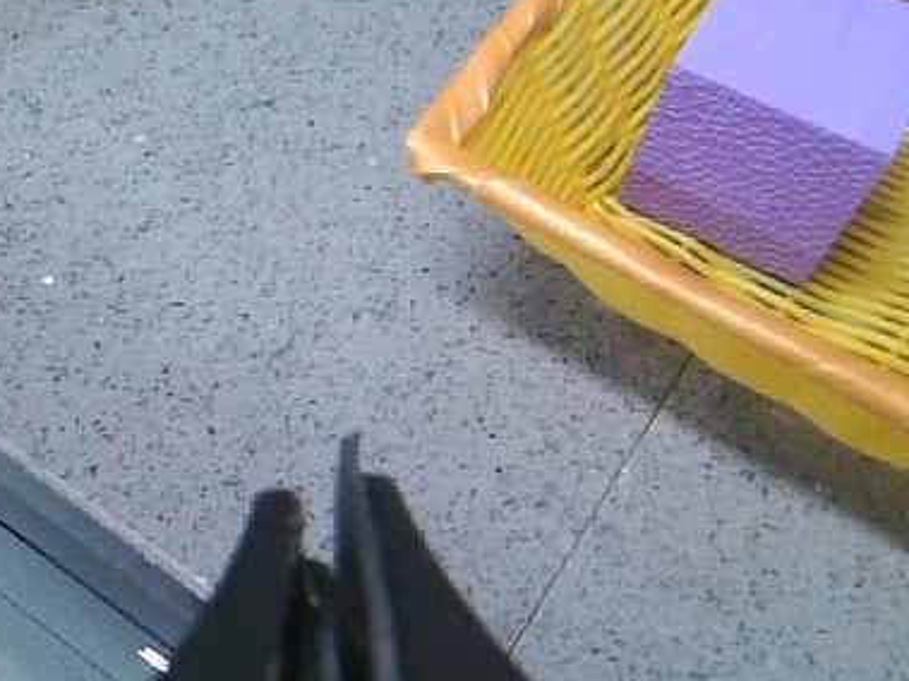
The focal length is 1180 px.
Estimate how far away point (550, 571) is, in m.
0.315
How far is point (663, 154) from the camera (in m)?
0.337
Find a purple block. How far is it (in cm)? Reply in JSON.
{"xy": [797, 82], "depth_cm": 31.1}
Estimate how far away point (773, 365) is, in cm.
27.7
